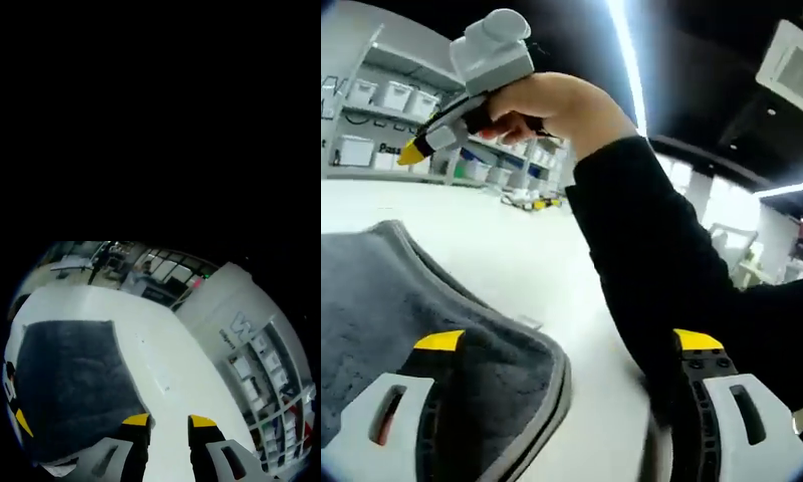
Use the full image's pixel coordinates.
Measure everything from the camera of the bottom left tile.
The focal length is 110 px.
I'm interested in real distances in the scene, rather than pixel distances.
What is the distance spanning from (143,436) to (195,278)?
13.398 feet

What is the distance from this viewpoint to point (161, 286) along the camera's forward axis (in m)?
2.084

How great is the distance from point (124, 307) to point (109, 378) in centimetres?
42.1

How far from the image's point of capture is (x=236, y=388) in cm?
197.7

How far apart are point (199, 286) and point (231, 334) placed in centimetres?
139.2

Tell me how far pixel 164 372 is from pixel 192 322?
2410 millimetres

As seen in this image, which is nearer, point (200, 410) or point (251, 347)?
point (200, 410)

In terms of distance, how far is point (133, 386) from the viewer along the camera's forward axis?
0.254 metres

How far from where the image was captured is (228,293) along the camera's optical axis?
68.48 inches

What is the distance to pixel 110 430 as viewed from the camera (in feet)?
0.512

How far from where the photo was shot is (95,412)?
0.163m

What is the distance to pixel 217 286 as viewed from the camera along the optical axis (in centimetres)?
182.7

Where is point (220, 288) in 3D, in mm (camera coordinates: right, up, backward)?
(1344, 1729, -1798)

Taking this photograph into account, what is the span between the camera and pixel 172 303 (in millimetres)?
2452

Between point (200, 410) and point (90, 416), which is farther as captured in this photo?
point (200, 410)

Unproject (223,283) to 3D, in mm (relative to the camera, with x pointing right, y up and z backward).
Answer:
(1428, 1862, -1700)

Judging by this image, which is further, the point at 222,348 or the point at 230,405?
the point at 222,348

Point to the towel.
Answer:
(73, 387)
